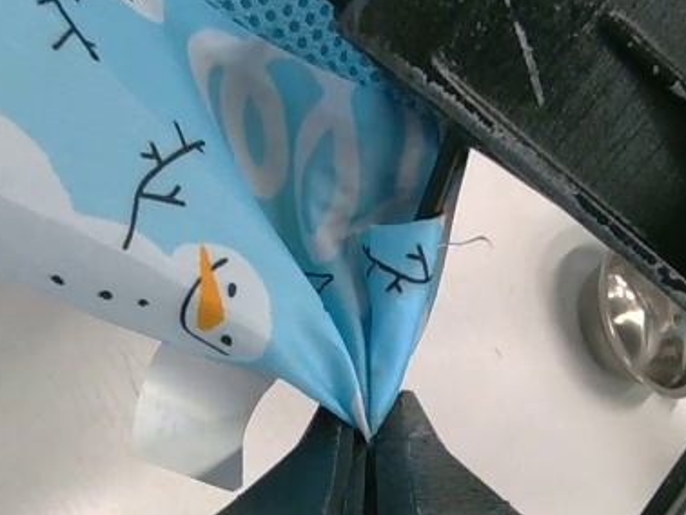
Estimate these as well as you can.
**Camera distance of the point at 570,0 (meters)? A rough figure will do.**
The camera is 0.10 m from the point at 570,0.

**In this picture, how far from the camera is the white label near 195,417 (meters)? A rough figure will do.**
That's 0.14 m.

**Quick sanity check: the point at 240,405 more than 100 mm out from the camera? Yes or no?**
yes

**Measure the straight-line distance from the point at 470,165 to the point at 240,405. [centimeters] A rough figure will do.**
Roughly 41 cm in a straight line.

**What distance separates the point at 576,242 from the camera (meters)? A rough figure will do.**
That's 0.57 m.

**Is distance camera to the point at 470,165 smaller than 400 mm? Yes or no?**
no

